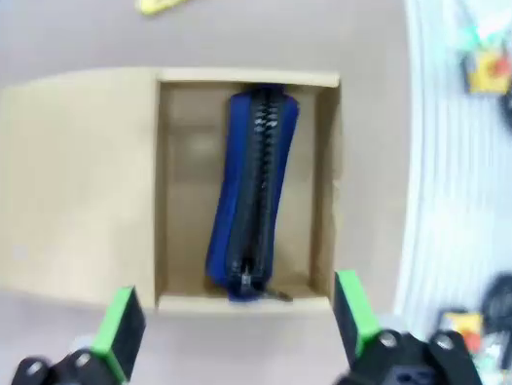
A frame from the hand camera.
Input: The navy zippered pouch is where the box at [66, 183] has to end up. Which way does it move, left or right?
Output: right
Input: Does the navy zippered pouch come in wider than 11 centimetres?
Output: no
